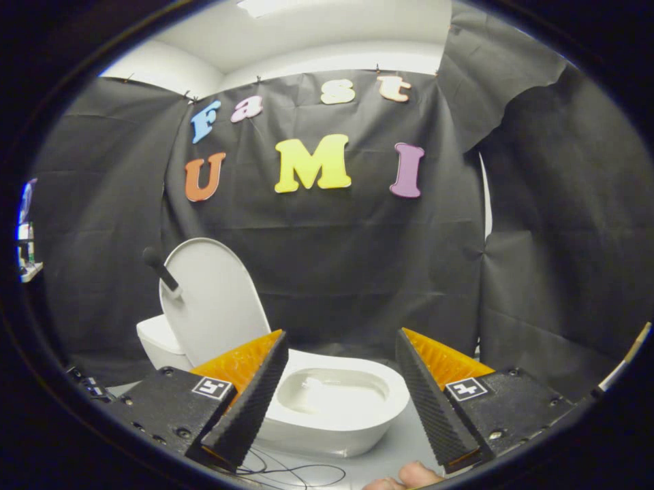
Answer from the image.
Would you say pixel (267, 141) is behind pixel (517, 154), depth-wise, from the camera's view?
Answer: Yes.
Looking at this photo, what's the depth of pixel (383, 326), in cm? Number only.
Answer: 100.0
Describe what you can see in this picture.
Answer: A two-jawed gripper with orange and black fingers faces a white toilet with its lid up, in front of black sheeting with colourful letters spelling Fast UMI.
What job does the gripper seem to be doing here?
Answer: It seems to be opening or closing the lid of a toilet.
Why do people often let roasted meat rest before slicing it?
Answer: Resting helps the meat keep more of its juices when it is cut.
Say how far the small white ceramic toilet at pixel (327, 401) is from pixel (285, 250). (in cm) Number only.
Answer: 79.6
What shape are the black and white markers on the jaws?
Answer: The markers are square.
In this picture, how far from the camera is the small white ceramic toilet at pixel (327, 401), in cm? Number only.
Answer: 40.2
